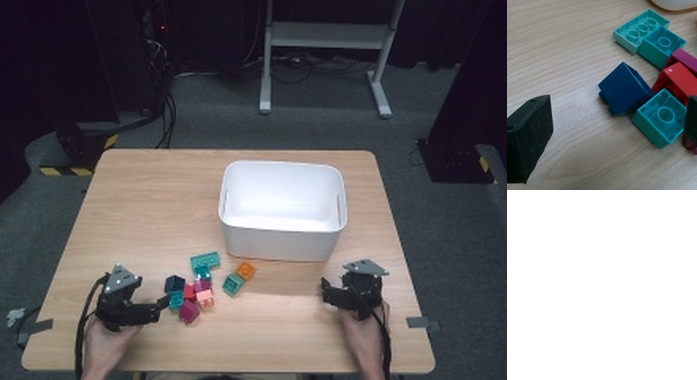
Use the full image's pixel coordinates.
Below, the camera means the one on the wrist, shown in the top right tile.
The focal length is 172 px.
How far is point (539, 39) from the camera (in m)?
0.182
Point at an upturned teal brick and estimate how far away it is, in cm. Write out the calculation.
Position in the image: (659, 119)
Opposite edges: (645, 136), (680, 101)
Apparent span = sqrt((680 - 645)**2 + (136 - 101)**2) = 49 px
Physical span ~ 3.7 cm
Depth = focal length * physical span / apparent span = 172 * 3.7 / 49 = 13.0 cm
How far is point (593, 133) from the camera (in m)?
0.137
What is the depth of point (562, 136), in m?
0.133
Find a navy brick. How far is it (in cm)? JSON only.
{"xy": [624, 89], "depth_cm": 13.1}
